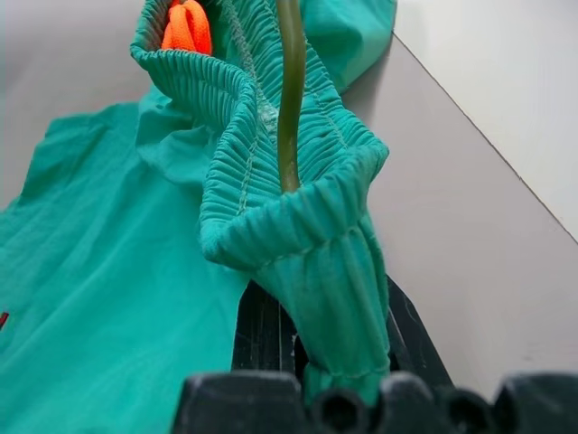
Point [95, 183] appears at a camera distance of 23.4 centimetres.
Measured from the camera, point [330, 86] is 10.3 centimetres away.
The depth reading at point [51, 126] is 24.2 centimetres.
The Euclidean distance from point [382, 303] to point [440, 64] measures 31.5 centimetres.
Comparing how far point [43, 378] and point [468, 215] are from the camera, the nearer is point [43, 378].
